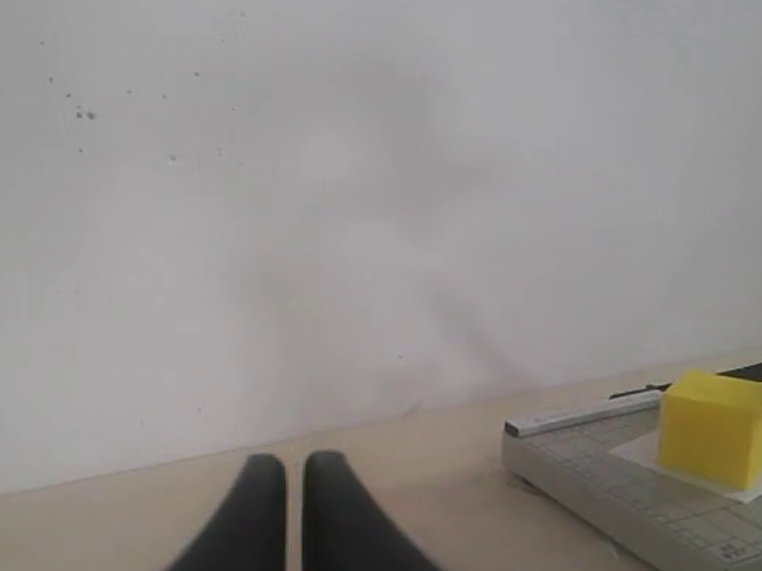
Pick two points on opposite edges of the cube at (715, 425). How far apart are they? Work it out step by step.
Physical span: about 8.4 cm
Edge pixels: (706, 480), (725, 376)
Span in the image = sqrt((725 - 706)^2 + (480 - 376)^2) = 106 px
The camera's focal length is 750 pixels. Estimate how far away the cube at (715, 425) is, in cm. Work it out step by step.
Distance from the camera = focal length * physical span / span in the image = 750 * 8.4 / 106 = 59.4 cm
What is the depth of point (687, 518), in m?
0.51
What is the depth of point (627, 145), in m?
0.78
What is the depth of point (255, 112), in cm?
66.3
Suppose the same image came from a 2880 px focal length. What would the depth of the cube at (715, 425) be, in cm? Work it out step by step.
Distance from the camera = focal length * physical span / span in the image = 2880 * 8.4 / 106 = 228.2 cm
